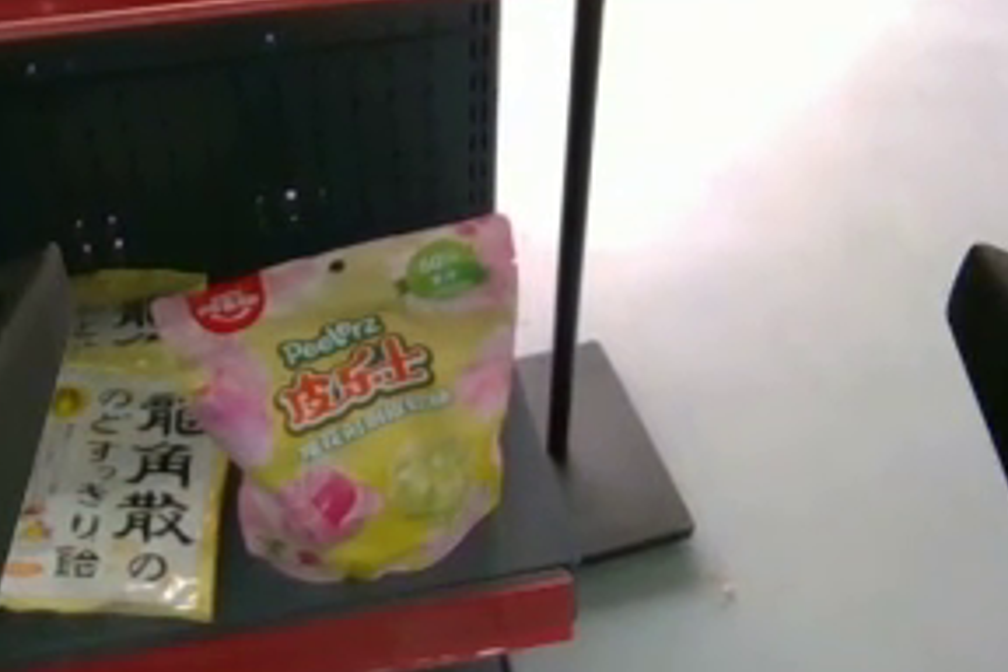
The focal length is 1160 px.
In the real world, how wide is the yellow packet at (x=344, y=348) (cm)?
15.4
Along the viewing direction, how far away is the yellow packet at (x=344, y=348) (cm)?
57.7
